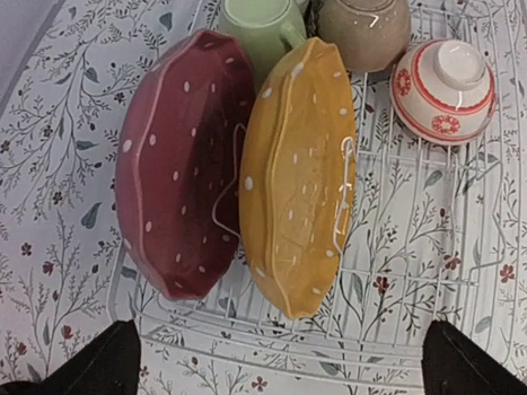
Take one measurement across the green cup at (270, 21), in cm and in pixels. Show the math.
Real size ≈ 5.3 cm
Endpoints: (239, 41), (296, 6)
Size in pixels = √((296 − 239)² + (41 − 6)²) = 67 px
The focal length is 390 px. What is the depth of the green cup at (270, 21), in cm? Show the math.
Depth = focal length × real size / size in pixels = 390 × 5.3 / 67 = 30.9 cm
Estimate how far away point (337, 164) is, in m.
0.29
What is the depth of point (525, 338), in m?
0.30
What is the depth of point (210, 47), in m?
0.26
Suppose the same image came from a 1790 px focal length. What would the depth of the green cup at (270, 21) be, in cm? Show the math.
Depth = focal length × real size / size in pixels = 1790 × 5.3 / 67 = 141.6 cm
